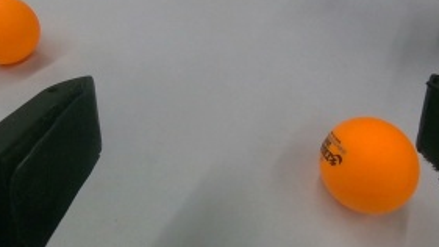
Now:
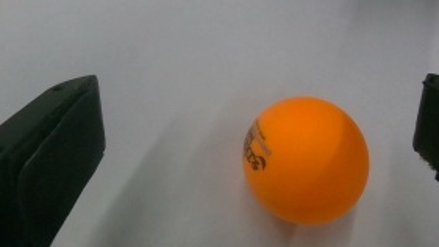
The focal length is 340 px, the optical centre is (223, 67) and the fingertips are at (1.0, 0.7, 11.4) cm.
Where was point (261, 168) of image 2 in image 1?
[338, 163]
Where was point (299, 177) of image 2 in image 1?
[368, 169]
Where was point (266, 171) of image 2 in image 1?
[342, 165]
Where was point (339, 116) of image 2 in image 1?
[396, 130]
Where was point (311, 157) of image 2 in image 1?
[377, 155]
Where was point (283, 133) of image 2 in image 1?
[355, 139]
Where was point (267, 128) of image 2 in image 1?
[342, 135]
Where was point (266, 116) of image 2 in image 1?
[339, 128]
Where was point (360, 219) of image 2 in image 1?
[413, 217]
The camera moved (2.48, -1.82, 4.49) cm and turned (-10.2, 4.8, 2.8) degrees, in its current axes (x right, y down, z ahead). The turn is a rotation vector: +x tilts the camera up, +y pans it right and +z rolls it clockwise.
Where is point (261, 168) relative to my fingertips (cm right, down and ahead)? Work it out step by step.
Same point in image 1: (338, 163)
Lens distortion: small
Without the rotation = (338, 163) rotated by (10.2, -4.8, -2.8) degrees = (307, 94)
Shift in y = 94 - 168 = -74 px
Pixels from centre = 94 - 67 = 27 px
Depth = (focal length × move down - pixels from centre × move ahead) / shift = (340 × (-1.82) - 27 × 4.49) / (-74) = (-618.8 - 121.23) / (-74) = -740.03 / (-74) = 10.0 cm
Right of the camera = (x - centre x) × depth / focal length = (261 - 223) × 10.0 / 340 = 1.1 cm
Down from the camera = (y - centre y) × depth / focal length = (168 - 67) × 10.0 / 340 = 3.0 cm
From the fingertips = (right, down, depth) - fingertips = (1.1, 3.0, 10.0) - (1.0, 0.7, 11.4) = (0.1, 2.3, -1.4) cm
Would the fingertips close on that exact spot? maybe
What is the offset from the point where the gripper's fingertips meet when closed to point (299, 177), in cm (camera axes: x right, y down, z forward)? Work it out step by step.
Same point in image 1: (368, 169)
Lens distortion: small
Without the rotation = (368, 169) rotated by (10.2, -4.8, -2.8) degrees = (334, 98)
Shift in y = 98 - 177 = -79 px
Pixels from centre = 98 - 67 = 31 px
Depth = (focal length × move down - pixels from centre × move ahead) / shift = (340 × (-1.82) - 31 × 4.49) / (-79) = (-618.8 - 139.19) / (-79) = -757.99 / (-79) = 9.6 cm
Right of the camera = (x - centre x) × depth / focal length = (299 - 223) × 9.6 / 340 = 2.1 cm
Down from the camera = (y - centre y) × depth / focal length = (177 - 67) × 9.6 / 340 = 3.1 cm
From the fingertips = (right, down, depth) - fingertips = (2.1, 3.1, 9.6) - (1.0, 0.7, 11.4) = (1.1, 2.4, -1.8) cm
Would the fingertips close on that exact spot? maybe
